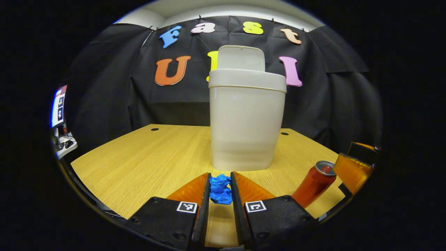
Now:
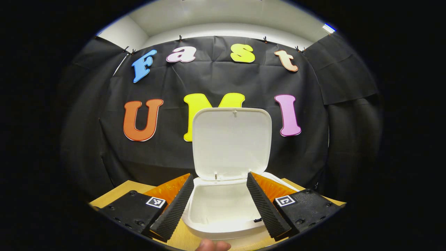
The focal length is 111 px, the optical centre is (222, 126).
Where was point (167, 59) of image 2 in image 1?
[191, 31]
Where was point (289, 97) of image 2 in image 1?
[291, 59]
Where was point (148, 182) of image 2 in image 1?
[172, 121]
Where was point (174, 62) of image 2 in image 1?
[198, 33]
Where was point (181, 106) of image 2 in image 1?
[205, 59]
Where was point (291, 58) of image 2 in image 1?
[295, 35]
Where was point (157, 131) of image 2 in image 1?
[185, 76]
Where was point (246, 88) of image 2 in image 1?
hidden
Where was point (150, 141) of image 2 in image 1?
[178, 84]
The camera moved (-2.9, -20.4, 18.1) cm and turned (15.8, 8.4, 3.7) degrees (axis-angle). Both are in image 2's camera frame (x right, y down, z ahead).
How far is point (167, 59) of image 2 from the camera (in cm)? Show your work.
In image 1: (191, 31)
Lens distortion: too large to triangulate
Depth ≈ 56.9 cm
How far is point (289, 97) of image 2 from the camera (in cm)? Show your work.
In image 1: (291, 59)
Lens distortion: too large to triangulate
Depth ≈ 58.3 cm
